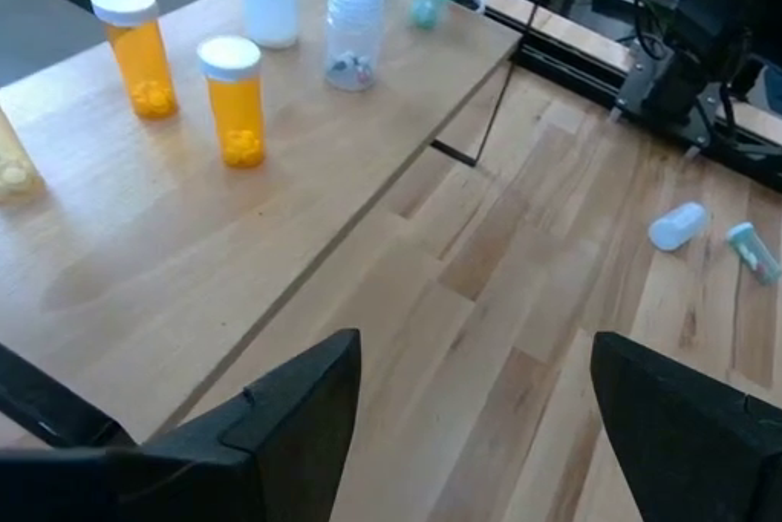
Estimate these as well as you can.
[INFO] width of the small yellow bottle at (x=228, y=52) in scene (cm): 2.3
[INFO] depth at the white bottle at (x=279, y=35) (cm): 32.2
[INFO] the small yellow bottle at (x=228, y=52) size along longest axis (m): 0.063
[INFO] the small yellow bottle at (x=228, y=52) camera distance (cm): 21.8
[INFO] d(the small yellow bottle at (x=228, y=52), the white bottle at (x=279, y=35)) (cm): 11.9
